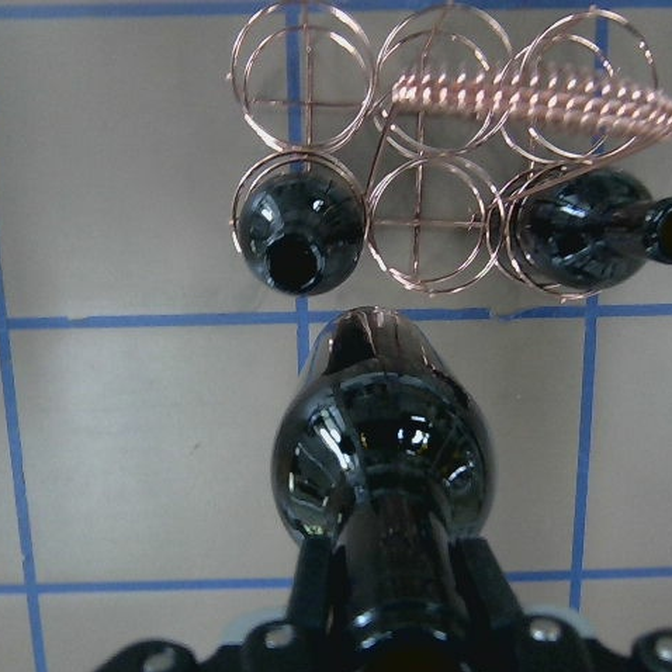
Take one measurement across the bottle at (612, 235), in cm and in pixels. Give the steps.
Physical span ≈ 6.4 cm
Edge pixels: (592, 172), (626, 278)
Span in pixels = √((626 - 592)² + (278 - 172)²) = 111 px
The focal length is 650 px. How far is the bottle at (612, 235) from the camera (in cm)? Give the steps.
Distance from the camera = focal length · physical span / span in pixels = 650 · 6.4 / 111 = 37.5 cm
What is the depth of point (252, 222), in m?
0.36
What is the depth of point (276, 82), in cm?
49.2
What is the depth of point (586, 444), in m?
0.55
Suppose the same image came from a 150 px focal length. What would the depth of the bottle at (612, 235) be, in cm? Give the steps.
Distance from the camera = focal length · physical span / span in pixels = 150 · 6.4 / 111 = 8.6 cm
